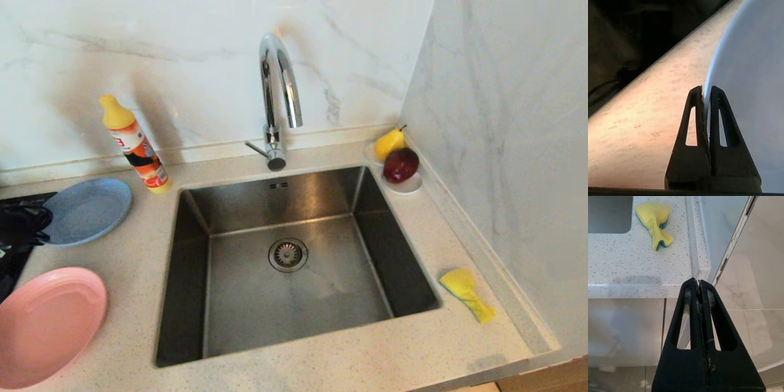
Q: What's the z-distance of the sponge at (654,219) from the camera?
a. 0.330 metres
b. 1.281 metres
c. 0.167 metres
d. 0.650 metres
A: a
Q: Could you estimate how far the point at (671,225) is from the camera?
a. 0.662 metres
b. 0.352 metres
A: b
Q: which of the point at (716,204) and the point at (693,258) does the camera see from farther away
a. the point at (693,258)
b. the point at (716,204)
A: a
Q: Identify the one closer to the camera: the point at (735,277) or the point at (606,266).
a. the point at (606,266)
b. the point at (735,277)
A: b
